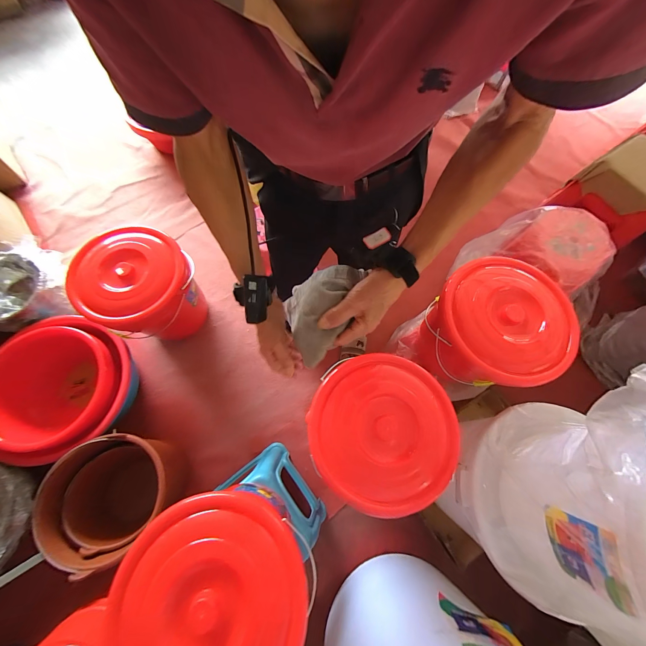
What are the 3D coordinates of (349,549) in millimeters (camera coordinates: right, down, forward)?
(98, 834, 1021)

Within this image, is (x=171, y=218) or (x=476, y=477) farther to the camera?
(x=171, y=218)

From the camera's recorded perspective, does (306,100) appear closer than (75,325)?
Yes

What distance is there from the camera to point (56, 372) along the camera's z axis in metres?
1.046

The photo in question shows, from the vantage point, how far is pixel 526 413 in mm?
734

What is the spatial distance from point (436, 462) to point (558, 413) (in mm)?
406

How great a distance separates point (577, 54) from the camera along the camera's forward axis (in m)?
0.210

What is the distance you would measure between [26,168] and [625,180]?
2.877 m

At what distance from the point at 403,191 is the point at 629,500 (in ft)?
1.852

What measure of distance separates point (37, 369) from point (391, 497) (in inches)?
49.09

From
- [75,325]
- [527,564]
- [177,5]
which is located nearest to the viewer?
[177,5]

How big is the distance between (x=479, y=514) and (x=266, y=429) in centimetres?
76.2

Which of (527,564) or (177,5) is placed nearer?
(177,5)

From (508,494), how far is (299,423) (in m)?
0.713

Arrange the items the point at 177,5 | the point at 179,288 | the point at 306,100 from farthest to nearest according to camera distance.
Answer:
the point at 179,288 → the point at 306,100 → the point at 177,5

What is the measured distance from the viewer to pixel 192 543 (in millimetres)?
496

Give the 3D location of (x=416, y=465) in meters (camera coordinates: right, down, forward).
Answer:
(0.192, 0.291, 0.567)

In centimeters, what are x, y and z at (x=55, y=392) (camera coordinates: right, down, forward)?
(-99.4, 25.7, 103.1)

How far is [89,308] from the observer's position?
85.8 centimetres

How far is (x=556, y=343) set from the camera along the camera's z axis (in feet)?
2.362

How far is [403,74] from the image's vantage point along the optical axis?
0.680 ft

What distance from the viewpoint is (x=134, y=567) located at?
47.4 centimetres

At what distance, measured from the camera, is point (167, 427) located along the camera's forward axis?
1066mm
